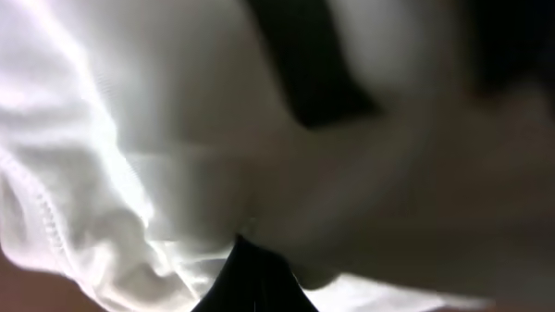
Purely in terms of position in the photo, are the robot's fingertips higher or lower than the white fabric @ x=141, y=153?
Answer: The robot's fingertips are lower in the photo.
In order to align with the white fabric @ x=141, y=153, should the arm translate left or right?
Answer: Going by the photo, left.
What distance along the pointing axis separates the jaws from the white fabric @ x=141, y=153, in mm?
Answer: 38 millimetres in the pointing direction.
